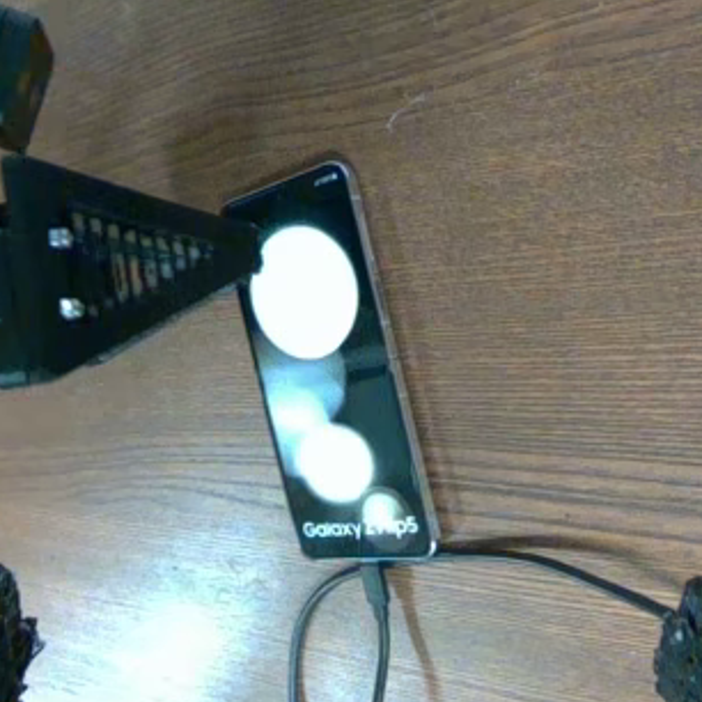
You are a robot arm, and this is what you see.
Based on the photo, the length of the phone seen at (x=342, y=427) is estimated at 164 millimetres.
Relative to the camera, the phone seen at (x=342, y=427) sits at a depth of 317 millimetres.
